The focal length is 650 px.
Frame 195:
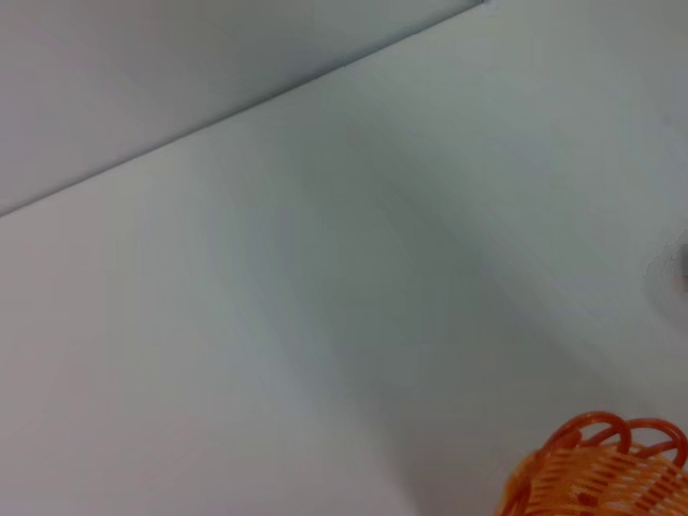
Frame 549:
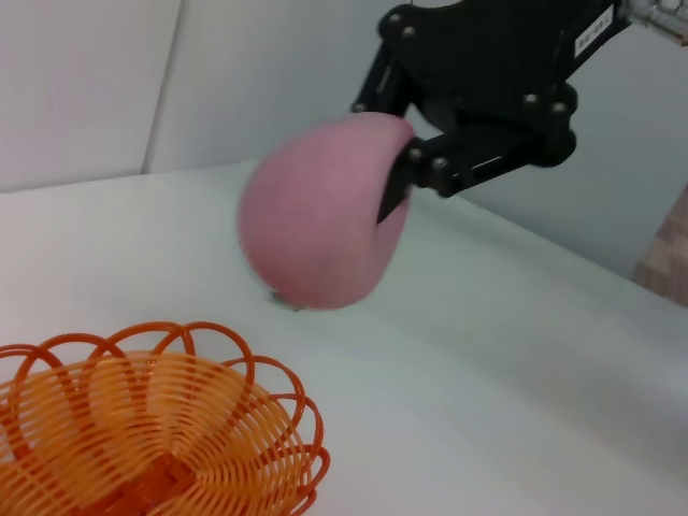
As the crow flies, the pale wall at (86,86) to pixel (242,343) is 26.0 cm.
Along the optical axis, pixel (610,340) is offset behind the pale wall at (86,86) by 12.8 cm.
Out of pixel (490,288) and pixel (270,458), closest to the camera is pixel (270,458).
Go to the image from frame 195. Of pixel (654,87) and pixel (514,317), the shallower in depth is pixel (514,317).
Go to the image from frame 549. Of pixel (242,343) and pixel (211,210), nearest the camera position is pixel (242,343).
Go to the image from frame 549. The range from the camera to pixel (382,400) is 38.5 cm.
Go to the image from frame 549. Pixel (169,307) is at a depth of 39.3 cm.
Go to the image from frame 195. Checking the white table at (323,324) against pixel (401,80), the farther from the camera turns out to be pixel (401,80).
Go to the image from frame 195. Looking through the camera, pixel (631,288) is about 38.0 cm away.
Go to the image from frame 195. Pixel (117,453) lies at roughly 28.8 cm from the camera.
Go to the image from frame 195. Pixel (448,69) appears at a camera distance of 43.4 cm.
